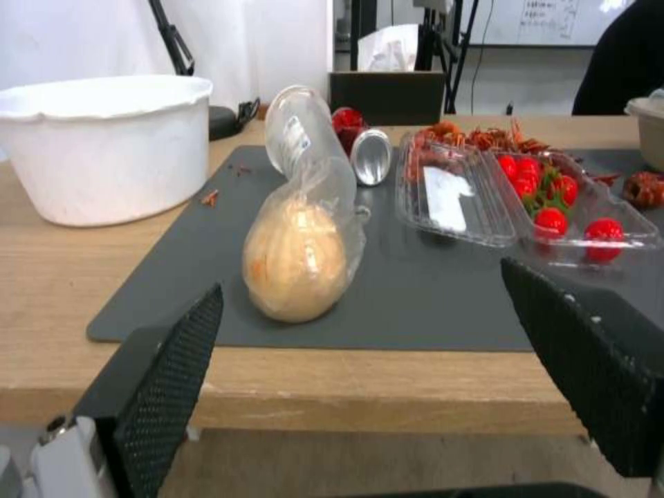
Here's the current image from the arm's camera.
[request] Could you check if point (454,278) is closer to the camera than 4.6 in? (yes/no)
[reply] No
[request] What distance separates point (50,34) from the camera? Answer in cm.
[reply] 72.9 cm
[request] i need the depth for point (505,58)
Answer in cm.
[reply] 258.4 cm
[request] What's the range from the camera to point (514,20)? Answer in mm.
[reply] 2357 mm
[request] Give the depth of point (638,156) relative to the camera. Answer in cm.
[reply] 53.0 cm
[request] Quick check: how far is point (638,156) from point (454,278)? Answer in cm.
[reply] 47.8 cm
